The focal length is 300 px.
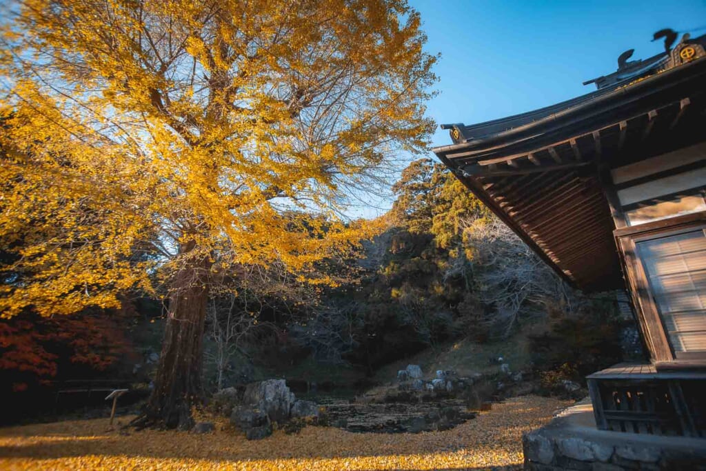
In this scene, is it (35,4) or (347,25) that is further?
(347,25)

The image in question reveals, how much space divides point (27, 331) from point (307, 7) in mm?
10727

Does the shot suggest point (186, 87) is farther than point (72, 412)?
No

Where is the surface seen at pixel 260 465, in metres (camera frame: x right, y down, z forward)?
(-1.19, 2.97, 3.92)

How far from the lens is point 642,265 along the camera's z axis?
9.05ft

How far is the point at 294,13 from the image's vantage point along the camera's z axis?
4.81m

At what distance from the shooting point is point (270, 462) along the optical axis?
4.02 metres

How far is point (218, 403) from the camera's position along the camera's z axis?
21.2 feet

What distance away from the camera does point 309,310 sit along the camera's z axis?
16625 millimetres

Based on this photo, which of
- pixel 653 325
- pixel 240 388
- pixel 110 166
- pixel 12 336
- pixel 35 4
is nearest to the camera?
pixel 653 325

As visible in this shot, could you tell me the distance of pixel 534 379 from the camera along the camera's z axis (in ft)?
35.8

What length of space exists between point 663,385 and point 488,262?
1509 centimetres

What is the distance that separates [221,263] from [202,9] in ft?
13.6

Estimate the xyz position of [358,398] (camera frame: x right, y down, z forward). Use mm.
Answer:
(198, 6265, 11602)

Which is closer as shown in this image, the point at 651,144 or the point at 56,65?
the point at 651,144

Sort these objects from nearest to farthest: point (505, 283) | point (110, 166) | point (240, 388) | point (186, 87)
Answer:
point (110, 166) < point (186, 87) < point (240, 388) < point (505, 283)

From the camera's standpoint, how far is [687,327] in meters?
2.54

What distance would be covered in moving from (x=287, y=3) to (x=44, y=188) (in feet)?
15.0

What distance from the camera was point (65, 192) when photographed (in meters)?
4.04

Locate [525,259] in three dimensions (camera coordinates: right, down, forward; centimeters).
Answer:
(796, 112, 1400)

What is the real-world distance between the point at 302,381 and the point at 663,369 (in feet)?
55.6

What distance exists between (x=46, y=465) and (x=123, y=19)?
579 centimetres

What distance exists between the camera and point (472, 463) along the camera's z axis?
12.2 ft
